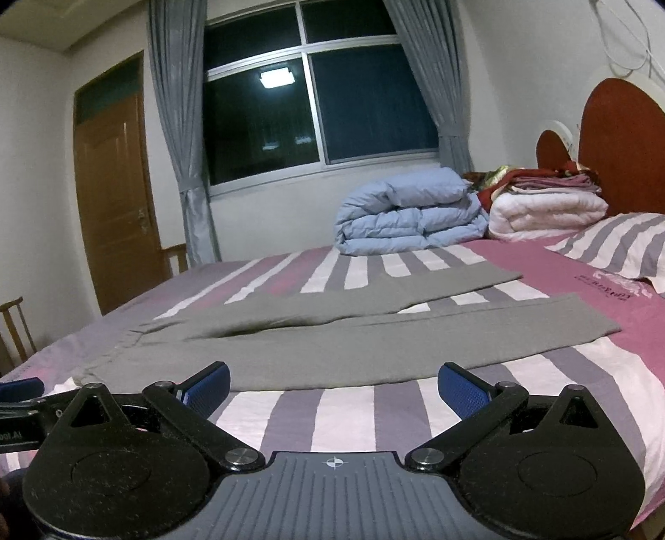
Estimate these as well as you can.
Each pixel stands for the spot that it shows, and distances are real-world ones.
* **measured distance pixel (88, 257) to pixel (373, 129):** 7.9 feet
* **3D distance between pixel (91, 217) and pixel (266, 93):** 5.5 feet
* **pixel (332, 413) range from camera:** 0.9 feet
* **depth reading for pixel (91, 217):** 6.5 feet
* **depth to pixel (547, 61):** 3.4 feet
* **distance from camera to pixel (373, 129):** 6.3 feet
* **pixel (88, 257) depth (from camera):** 6.7 feet
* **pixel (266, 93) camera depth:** 6.2 feet
